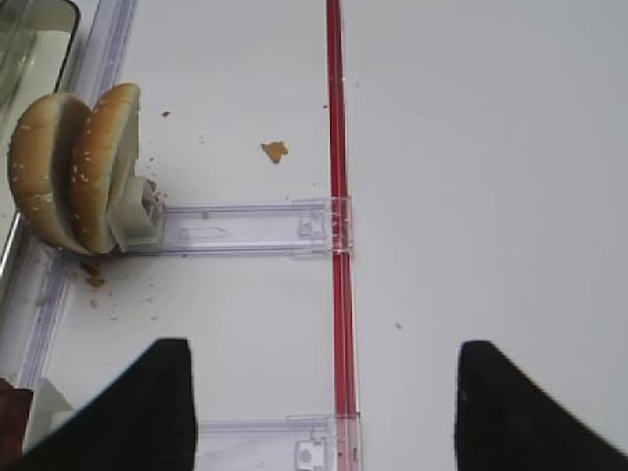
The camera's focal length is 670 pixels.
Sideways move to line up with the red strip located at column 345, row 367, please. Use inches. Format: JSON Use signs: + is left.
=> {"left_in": -0.5}
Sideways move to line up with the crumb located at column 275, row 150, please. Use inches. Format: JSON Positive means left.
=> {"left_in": 1.3}
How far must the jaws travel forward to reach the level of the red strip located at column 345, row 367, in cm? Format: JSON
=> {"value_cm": 20.1}
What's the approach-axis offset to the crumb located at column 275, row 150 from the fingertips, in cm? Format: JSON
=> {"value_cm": 33.0}
